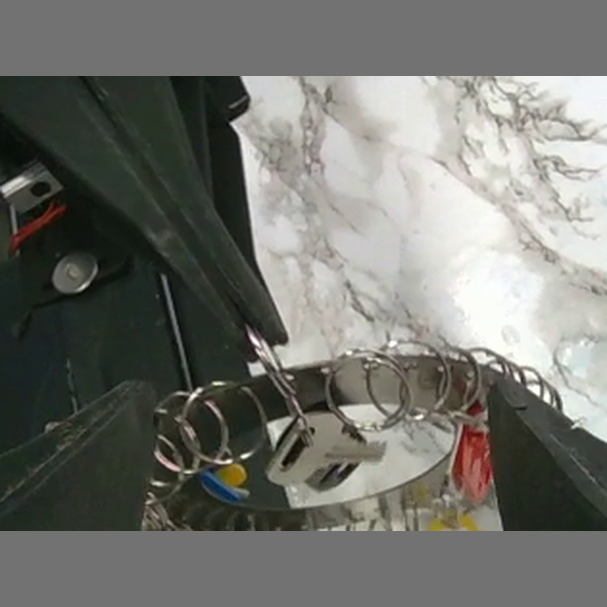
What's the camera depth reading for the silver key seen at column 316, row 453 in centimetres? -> 20.0
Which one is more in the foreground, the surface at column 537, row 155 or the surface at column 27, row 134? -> surface at column 27, row 134
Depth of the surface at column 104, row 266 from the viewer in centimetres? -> 46.9
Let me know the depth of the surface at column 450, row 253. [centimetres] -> 40.9
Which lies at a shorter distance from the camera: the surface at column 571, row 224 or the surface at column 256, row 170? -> surface at column 571, row 224
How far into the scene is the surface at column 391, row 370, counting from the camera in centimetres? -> 19.7
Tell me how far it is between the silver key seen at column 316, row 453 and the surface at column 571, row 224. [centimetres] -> 25.4
